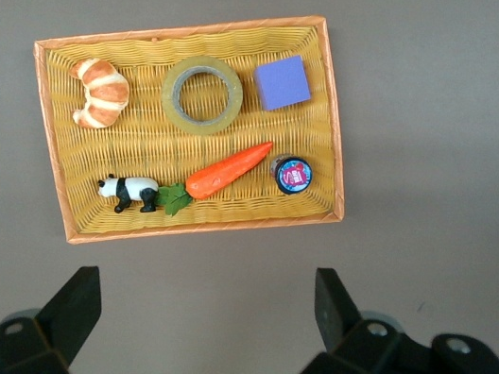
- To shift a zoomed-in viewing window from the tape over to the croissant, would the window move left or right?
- left
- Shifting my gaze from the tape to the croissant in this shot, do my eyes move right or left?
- left
